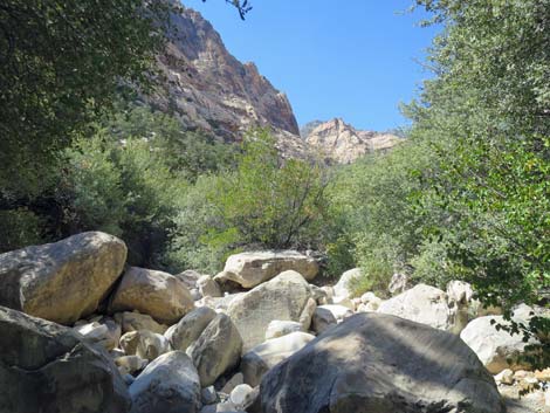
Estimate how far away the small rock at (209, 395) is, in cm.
649.6
